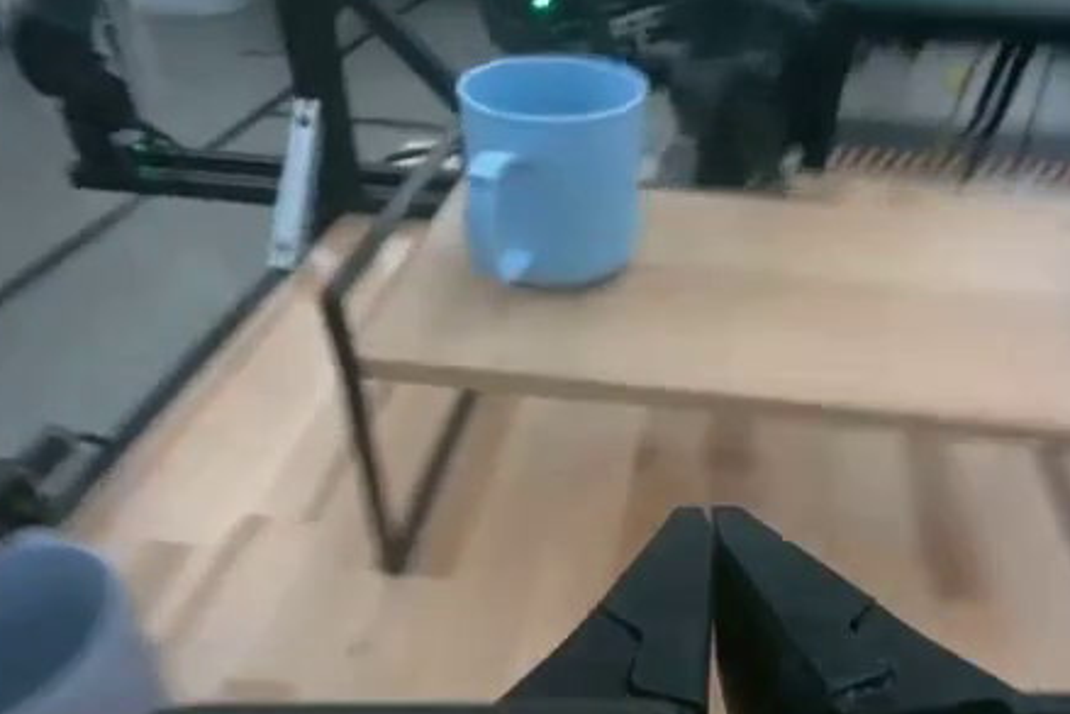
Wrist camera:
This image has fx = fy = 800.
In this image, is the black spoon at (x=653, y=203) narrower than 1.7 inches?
I can't answer that: there isn't a black spoon in the photo.
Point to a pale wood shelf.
(x=871, y=322)
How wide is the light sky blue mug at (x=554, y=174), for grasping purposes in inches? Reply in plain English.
Best guess: 3.1 inches.
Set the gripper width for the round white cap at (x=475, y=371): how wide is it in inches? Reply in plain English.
I can't tell, because I don't see any round white cap.
